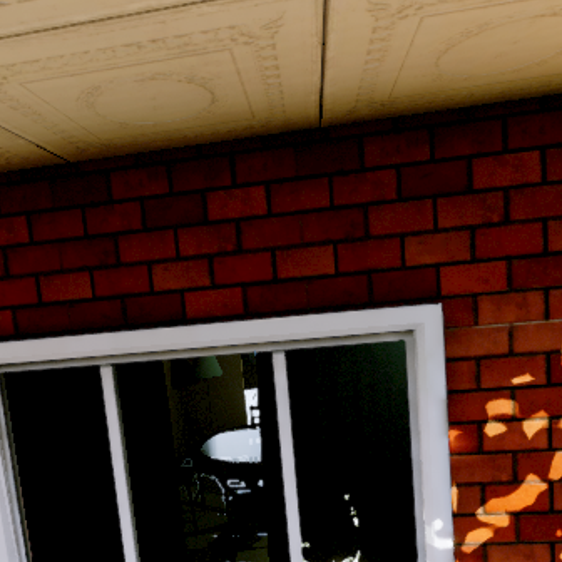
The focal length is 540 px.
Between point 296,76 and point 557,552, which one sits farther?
point 557,552

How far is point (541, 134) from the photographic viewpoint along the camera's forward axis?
211 cm

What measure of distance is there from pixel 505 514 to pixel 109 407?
168 centimetres

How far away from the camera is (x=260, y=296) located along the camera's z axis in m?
2.16

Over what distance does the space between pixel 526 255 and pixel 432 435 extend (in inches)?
29.9

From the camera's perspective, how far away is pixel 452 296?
212cm

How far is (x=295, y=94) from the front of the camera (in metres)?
1.77

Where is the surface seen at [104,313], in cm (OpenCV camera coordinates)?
(-74, 15, 219)

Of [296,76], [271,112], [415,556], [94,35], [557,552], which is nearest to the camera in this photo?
[94,35]

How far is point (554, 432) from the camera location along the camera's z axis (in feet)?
6.85

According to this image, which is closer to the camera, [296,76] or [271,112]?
[296,76]

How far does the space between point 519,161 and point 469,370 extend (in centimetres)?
78

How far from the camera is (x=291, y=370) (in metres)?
2.30

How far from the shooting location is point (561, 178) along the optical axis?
2.11 meters

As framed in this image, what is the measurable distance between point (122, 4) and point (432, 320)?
4.86 feet

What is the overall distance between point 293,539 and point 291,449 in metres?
0.40

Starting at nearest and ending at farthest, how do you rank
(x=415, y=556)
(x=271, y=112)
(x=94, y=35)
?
1. (x=94, y=35)
2. (x=271, y=112)
3. (x=415, y=556)

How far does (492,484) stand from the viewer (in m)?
2.10

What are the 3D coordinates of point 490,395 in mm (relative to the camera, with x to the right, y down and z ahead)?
(806, 459, 2103)

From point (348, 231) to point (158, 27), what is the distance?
1.10 metres

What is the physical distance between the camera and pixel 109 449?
7.65 ft

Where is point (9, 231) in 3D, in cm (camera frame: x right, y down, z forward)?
(-115, -20, 222)

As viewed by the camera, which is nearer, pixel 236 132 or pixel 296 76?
pixel 296 76
